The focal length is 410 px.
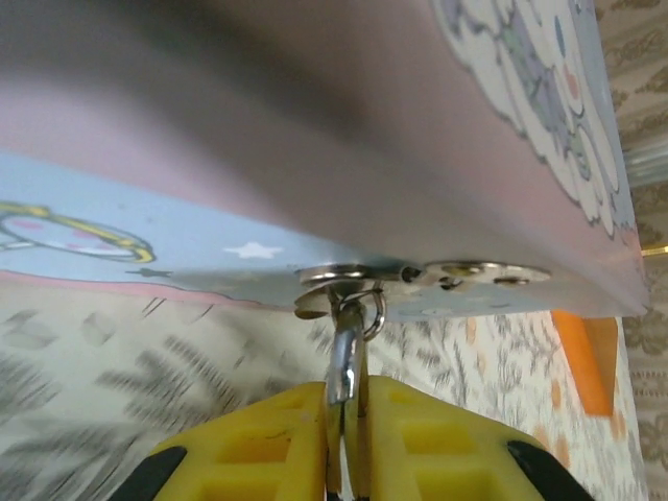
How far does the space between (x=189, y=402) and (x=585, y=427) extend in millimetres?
332

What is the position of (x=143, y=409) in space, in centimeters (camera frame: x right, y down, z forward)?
(-3.8, 3.1, 7.9)

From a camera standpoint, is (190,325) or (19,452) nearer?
(19,452)

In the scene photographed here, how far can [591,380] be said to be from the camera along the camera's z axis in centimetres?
30.1

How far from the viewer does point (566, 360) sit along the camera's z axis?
0.303m

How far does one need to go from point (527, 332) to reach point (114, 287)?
238 mm

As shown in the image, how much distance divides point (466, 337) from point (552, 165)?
135 mm

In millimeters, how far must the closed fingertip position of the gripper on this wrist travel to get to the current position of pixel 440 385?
83

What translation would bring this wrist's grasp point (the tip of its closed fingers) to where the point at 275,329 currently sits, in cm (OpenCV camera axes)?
(-1.8, -1.4, 1.3)

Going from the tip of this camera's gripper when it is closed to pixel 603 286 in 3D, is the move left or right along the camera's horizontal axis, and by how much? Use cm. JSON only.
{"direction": "right", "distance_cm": 5.2}

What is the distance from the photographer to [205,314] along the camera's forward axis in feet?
0.302

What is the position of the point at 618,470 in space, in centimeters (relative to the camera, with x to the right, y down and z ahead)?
(25.5, 19.9, 36.5)

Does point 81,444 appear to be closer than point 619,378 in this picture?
Yes

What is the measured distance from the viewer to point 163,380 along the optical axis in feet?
0.271

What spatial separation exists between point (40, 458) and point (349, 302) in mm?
57

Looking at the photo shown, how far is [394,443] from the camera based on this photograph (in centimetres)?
6.4

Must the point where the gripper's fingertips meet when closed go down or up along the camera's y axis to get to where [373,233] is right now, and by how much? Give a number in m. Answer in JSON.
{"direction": "up", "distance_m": 0.037}

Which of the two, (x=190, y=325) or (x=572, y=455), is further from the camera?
(x=572, y=455)

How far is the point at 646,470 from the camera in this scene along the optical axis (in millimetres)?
499

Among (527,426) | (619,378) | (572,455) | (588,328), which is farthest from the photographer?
(619,378)

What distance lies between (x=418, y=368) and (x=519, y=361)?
110 millimetres

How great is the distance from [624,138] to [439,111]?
72.7 centimetres

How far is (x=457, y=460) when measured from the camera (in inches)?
2.33

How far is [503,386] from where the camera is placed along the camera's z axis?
0.687 feet

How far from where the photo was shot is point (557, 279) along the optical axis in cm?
7.4

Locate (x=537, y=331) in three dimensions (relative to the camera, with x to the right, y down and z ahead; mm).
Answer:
(130, 52, 264)

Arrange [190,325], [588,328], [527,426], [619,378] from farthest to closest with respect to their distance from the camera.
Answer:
[619,378] → [588,328] → [527,426] → [190,325]
